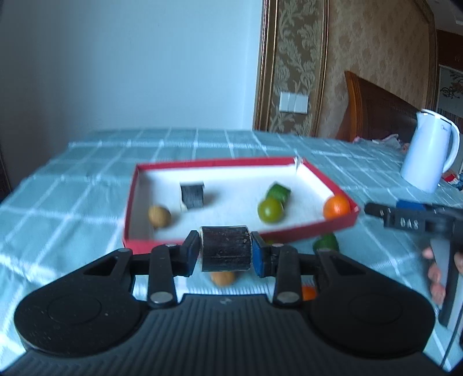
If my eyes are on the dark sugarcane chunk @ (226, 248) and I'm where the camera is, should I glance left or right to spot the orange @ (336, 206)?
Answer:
Right
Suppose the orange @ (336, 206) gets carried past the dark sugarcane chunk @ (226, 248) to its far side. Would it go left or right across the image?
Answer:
Left
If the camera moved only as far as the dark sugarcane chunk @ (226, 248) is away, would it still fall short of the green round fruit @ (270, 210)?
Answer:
Yes
